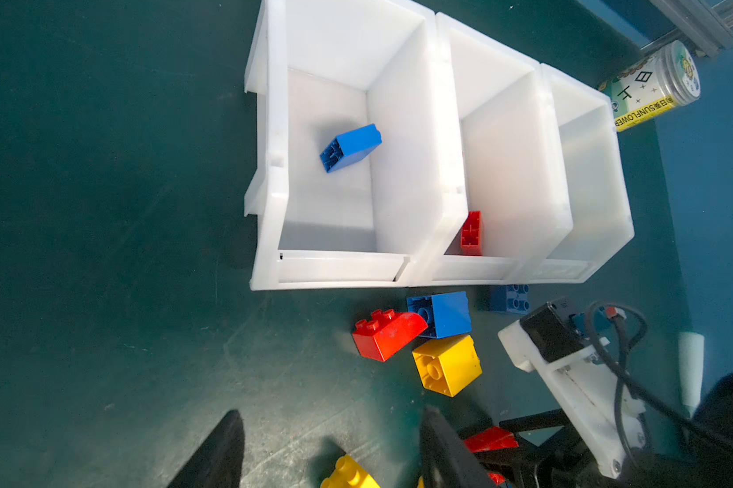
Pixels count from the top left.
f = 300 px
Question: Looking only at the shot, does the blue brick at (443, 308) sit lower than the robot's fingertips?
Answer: no

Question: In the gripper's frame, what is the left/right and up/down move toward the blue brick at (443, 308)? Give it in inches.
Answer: 3.6 to the right and 2.5 down

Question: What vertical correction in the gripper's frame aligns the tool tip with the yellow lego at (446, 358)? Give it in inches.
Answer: 3.6 down

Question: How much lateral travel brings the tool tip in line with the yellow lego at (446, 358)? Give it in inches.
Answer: 3.6 to the right

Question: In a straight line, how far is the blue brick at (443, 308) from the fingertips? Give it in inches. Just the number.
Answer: 6.5

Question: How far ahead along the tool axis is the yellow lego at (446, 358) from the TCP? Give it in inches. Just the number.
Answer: 4.1

